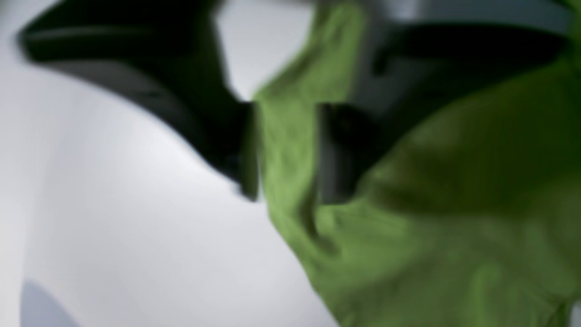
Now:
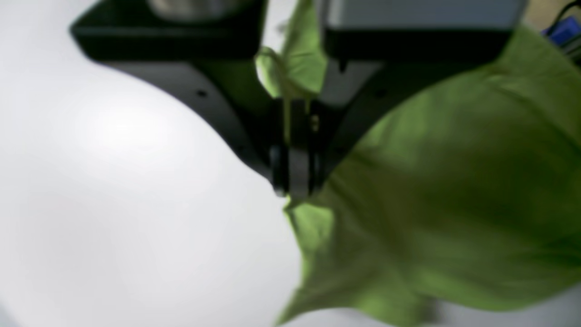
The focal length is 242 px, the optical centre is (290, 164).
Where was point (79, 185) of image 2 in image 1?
[136, 190]
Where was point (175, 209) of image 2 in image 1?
[221, 205]
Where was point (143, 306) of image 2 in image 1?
[209, 309]
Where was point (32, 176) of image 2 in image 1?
[99, 189]
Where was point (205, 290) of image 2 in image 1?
[265, 294]
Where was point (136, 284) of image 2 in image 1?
[199, 286]
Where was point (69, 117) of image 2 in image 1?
[117, 127]
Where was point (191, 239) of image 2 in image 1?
[241, 236]
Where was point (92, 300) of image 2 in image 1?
[164, 303]
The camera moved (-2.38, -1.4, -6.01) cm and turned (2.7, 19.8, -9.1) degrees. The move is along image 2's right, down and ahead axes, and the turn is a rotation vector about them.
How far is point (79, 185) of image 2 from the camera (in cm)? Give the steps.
In image 1: (136, 190)
Lens distortion: small
Without the rotation = (136, 190) rotated by (-2.7, -19.8, 9.1) degrees = (-29, 171)
Disparity in x = -29 - 79 = -108 px
Pixels from centre = -29 - 290 = -319 px
Depth = (focal length × move right - pixels from centre × move ahead) / disparity = (242 × (-2.38) - (-319) × (-6.01)) / (-108) = (-575.96 - 1917.19) / (-108) = -2493.15 / (-108) = 23.1 cm
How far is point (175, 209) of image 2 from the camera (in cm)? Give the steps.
In image 1: (221, 205)
Lens distortion: small
Without the rotation = (221, 205) rotated by (-2.7, -19.8, 9.1) degrees = (107, 205)
Disparity in x = 107 - 175 = -68 px
Pixels from centre = 107 - 290 = -183 px
Depth = (focal length × move right - pixels from centre × move ahead) / disparity = (242 × (-2.38) - (-183) × (-6.01)) / (-68) = (-575.96 - 1099.83) / (-68) = -1675.79 / (-68) = 24.6 cm
